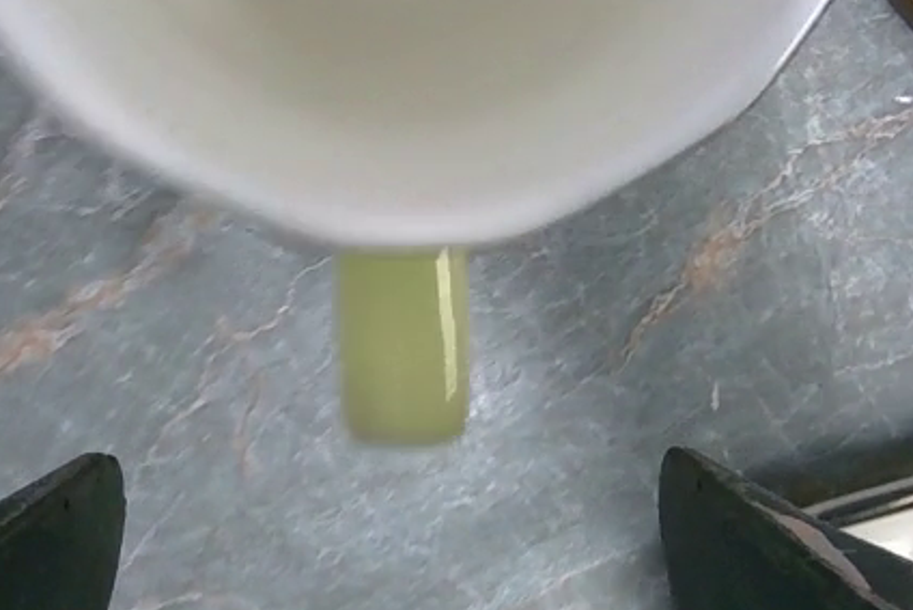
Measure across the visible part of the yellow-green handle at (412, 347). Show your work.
Physical span: about 1.5 cm
Opposite edges: (339, 347), (468, 347)
Span in pixels = 468 - 339 = 129 px
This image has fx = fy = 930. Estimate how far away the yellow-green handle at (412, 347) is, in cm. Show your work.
Depth = focal length * physical span / span in pixels = 930 * 1.5 / 129 = 10.8 cm
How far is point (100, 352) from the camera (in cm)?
22.6
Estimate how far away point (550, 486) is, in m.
0.24
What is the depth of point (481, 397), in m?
0.23
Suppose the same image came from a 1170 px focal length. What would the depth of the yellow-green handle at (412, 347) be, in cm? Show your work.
Depth = focal length * physical span / span in pixels = 1170 * 1.5 / 129 = 13.6 cm
